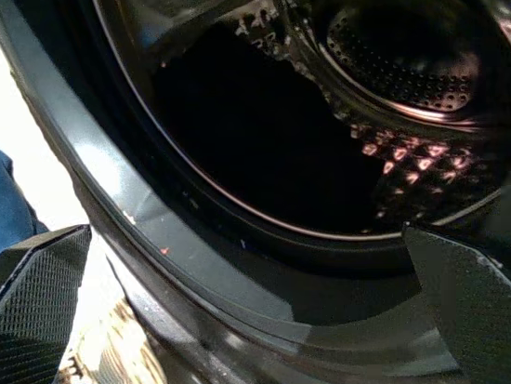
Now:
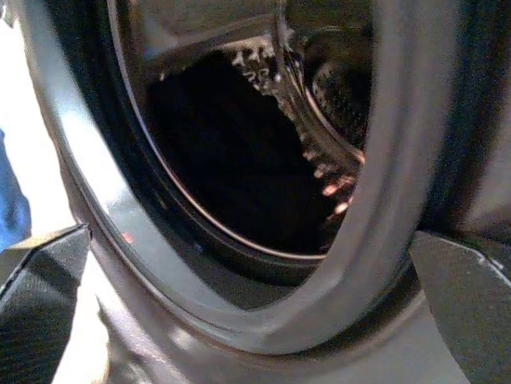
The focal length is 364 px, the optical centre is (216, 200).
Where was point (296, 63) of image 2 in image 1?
[304, 20]
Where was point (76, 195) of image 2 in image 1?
[98, 213]
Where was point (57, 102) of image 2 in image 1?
[56, 115]
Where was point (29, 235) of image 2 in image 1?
hidden
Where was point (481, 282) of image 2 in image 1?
on the gripper
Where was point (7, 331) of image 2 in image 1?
on the gripper
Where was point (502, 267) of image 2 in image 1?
on the gripper
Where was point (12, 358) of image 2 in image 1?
on the gripper
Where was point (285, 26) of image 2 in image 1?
out of view
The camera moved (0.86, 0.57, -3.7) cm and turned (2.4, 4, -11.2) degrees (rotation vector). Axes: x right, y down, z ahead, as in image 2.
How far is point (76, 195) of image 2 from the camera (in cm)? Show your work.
In image 1: (98, 213)
Lens distortion: small
Without the rotation = (98, 213) rotated by (-2.4, -4, 11.2) degrees = (67, 202)
Shift in x = 67 - 76 = -9 px, too small to triangulate
Depth by eye ≈ 29.7 cm
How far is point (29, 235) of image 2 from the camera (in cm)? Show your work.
In image 1: hidden, so can't triangulate
Depth by eye ≈ 24.4 cm
